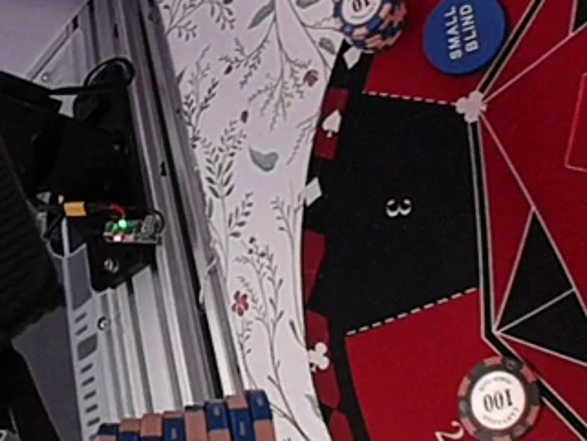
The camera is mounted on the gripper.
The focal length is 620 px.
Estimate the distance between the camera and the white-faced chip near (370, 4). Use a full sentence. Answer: Relative to the camera, the white-faced chip near (370, 4) sits at a depth of 13.1 in.
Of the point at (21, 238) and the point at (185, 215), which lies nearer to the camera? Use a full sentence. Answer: Comparing how far the point at (21, 238) and the point at (185, 215) are from the camera, the nearer is the point at (21, 238).
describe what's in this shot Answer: A red and black poker mat with chips lies on a floral-patterned surface, next to metal rails and a small circuit board with lit LEDs on the left.
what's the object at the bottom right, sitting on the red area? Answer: It's a poker chip with a white center marked 100.
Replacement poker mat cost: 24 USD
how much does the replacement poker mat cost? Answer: 24 USD
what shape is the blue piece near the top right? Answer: round, a flat disc
